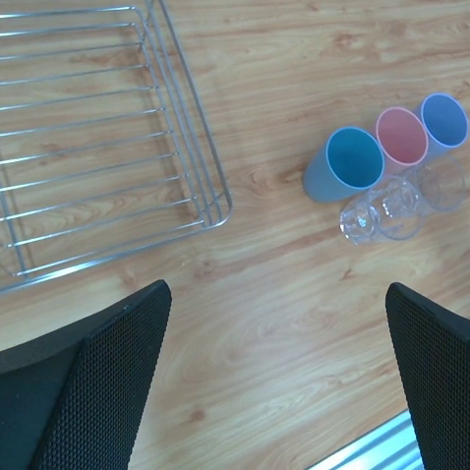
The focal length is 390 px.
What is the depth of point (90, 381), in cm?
8.5
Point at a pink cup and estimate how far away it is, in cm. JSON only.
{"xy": [401, 133], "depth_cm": 51.4}
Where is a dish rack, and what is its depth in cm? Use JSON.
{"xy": [90, 164], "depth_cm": 45.4}
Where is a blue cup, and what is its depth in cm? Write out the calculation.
Position in the image: (348, 165)
Endpoints: (303, 181), (379, 147)
Span in pixels = √((379 - 303)² + (181 - 147)²) = 83 px
Real span ≈ 10.7 cm
Distance = focal length × real span / span in pixels = 390 × 10.7 / 83 = 50.3 cm
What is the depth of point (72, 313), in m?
0.419
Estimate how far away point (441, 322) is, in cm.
10.2
